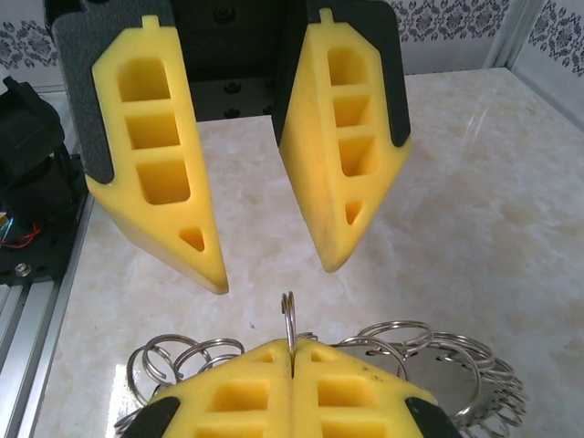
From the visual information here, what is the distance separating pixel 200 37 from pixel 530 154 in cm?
54.0

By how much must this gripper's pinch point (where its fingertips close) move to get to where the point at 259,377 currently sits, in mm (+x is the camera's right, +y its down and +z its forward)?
(-7, -5, -23)

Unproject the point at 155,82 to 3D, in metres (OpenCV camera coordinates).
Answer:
(-0.034, -0.035, 0.088)

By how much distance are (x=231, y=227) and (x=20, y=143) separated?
21.3 cm

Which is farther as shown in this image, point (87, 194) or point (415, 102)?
point (415, 102)

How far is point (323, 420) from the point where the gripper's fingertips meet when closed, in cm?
3.6

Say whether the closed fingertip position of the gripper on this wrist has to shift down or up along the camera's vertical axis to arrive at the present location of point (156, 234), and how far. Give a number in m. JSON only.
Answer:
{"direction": "up", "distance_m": 0.033}

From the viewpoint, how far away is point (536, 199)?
17.54 inches

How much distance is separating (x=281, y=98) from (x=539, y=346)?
337 mm

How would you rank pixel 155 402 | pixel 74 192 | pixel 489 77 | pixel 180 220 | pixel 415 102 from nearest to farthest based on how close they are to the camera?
pixel 155 402
pixel 180 220
pixel 74 192
pixel 415 102
pixel 489 77

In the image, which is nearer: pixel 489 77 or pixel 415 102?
pixel 415 102

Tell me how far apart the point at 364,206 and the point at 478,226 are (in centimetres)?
37.8

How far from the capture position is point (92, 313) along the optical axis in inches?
13.38

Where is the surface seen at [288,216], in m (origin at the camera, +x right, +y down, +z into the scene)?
(-0.004, -0.007, 0.423)

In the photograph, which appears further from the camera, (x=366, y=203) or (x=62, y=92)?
(x=62, y=92)

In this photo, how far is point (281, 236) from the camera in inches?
15.88

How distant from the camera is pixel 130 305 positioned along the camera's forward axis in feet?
1.14

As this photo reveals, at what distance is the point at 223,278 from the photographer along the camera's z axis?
0.09m

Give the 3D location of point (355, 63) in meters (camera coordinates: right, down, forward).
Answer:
(0.017, -0.043, 0.097)

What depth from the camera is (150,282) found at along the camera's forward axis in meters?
0.36

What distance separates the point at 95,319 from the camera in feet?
1.10

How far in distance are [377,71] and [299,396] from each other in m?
0.08

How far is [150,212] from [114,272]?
0.33m

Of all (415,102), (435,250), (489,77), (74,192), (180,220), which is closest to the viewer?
(180,220)

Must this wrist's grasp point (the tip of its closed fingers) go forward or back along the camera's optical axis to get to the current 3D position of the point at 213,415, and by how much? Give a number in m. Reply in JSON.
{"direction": "back", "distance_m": 0.034}

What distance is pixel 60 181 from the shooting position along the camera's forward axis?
39.5 centimetres

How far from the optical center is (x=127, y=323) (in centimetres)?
33.3
